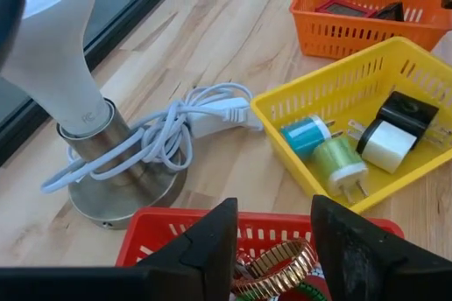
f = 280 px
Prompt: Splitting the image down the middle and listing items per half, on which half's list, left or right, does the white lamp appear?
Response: left

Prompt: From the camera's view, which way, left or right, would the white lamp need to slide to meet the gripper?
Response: right

